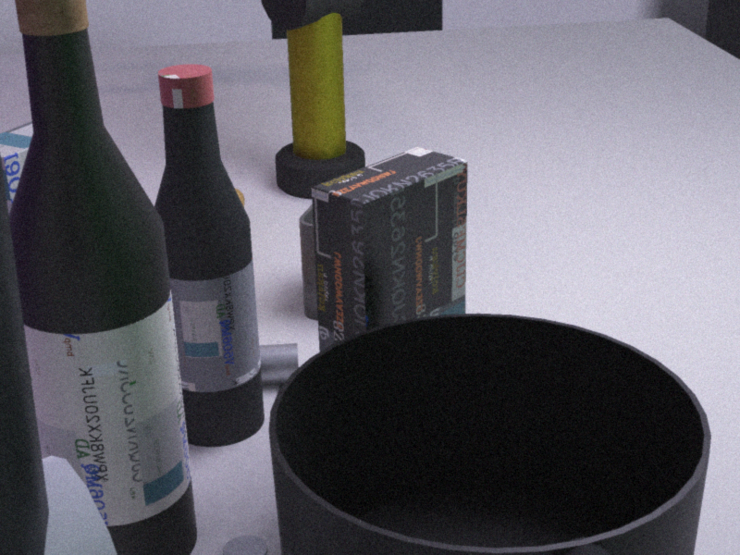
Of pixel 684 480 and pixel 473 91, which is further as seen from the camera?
pixel 473 91

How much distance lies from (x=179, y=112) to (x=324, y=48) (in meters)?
0.43

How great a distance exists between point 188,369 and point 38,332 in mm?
163

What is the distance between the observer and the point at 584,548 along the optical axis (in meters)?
0.43

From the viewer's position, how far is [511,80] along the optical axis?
1.45 m

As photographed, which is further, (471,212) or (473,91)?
(473,91)

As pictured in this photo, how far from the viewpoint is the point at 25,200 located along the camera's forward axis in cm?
51.6

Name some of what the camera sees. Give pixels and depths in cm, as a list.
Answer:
- bottle (97, 299): 52.0 cm

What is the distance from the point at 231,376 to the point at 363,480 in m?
0.12

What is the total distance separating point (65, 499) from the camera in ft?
1.32

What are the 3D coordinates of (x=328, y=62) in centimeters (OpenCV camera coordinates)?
(-3.8, -19.9, 104.7)

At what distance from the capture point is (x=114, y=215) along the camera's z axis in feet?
1.70

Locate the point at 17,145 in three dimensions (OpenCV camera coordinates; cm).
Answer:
(-20.4, -7.6, 65.6)

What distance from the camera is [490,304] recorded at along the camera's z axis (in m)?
0.88

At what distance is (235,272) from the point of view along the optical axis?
0.67m

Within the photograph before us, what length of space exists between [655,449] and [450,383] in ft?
0.38

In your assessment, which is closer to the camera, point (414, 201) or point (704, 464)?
point (704, 464)

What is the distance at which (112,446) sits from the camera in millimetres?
553
